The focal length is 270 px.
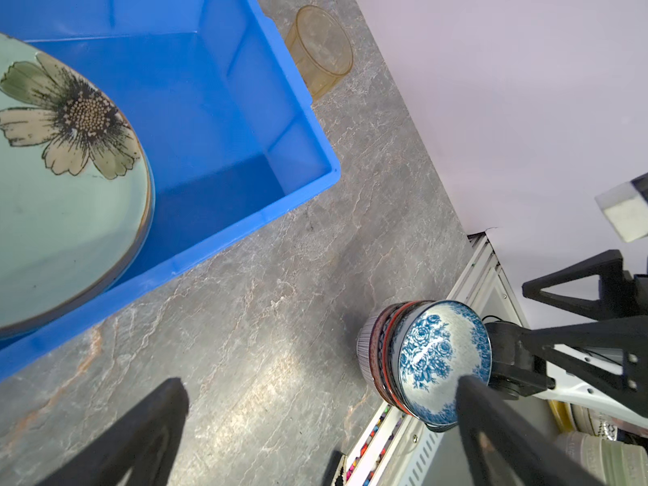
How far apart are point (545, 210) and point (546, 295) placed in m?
0.33

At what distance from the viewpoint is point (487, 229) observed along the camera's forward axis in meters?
0.62

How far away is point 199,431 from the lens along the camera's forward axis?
0.25 meters

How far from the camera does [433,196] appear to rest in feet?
1.83

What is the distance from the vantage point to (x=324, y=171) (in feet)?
0.94

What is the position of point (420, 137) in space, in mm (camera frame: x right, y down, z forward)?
(199, -206, 574)

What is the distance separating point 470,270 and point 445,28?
0.43 m

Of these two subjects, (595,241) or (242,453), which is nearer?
(242,453)

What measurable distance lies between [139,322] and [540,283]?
1.262ft

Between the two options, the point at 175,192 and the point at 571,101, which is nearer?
the point at 175,192

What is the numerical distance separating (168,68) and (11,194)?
188mm

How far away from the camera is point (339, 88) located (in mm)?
455

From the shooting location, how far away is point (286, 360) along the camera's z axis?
1.038 feet

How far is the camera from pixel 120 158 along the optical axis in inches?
8.80

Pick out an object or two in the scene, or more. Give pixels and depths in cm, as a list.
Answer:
- amber tumbler [319, 46]: 31.0 cm
- blue plastic bin [216, 242]: 19.8 cm
- pale green flower plate [26, 189]: 19.1 cm

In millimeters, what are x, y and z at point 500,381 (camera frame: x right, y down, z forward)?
(221, 163, 355)

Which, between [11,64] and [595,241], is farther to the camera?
[595,241]

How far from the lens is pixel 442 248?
1.781ft
